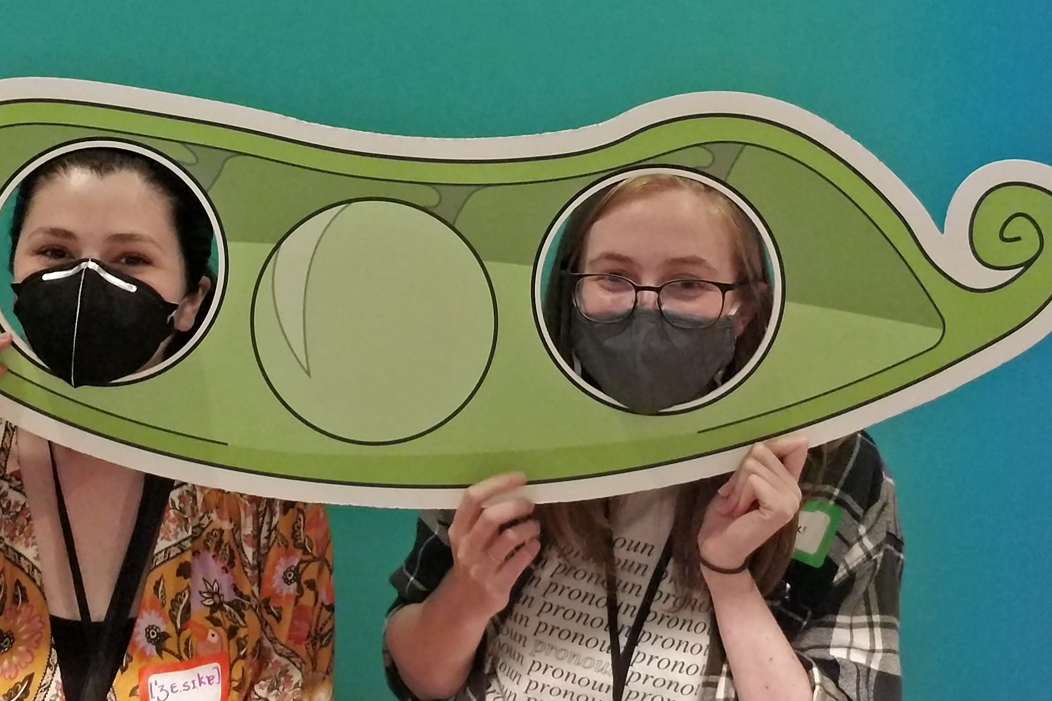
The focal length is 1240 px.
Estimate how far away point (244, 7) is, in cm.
104.2
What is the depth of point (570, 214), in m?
0.989
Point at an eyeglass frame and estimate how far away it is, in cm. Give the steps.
Position in the image: (657, 295)
Edges: (572, 290), (744, 285)
Size in pixels = sqrt((744 - 572)^2 + (290 - 285)^2) = 172 px
True size: about 13.6 cm
Distance from the camera = focal length * true size / size in pixels = 1240 * 13.6 / 172 = 98.0 cm
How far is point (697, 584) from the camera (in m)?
1.048
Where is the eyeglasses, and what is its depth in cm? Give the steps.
Position in the image: (669, 299)
Edges: (574, 295), (743, 285)
Size in pixels = sqrt((743 - 574)^2 + (295 - 285)^2) = 169 px
True size: about 13.4 cm
Distance from the camera = focal length * true size / size in pixels = 1240 * 13.4 / 169 = 98.3 cm
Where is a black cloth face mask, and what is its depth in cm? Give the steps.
Position in the image: (652, 358)
Edges: (574, 351), (729, 361)
Size in pixels = sqrt((729 - 574)^2 + (361 - 351)^2) = 155 px
True size: about 12.5 cm
Distance from the camera = focal length * true size / size in pixels = 1240 * 12.5 / 155 = 100.0 cm
